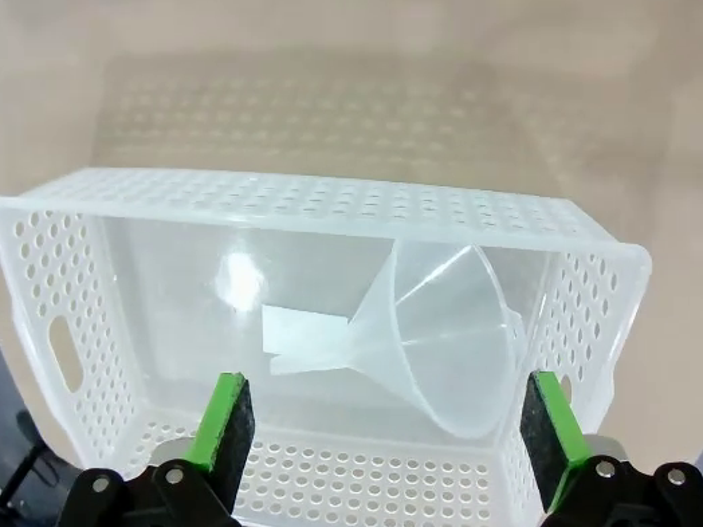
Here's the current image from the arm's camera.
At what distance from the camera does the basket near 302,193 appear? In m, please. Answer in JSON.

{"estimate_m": 0.207}

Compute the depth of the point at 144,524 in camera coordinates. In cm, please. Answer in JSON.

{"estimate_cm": 8.7}

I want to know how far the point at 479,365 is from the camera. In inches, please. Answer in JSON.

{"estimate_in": 10.9}

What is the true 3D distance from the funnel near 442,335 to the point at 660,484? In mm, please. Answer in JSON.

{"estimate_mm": 193}

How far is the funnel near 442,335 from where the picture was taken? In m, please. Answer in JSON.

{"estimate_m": 0.271}

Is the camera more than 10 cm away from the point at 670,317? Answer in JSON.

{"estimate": true}

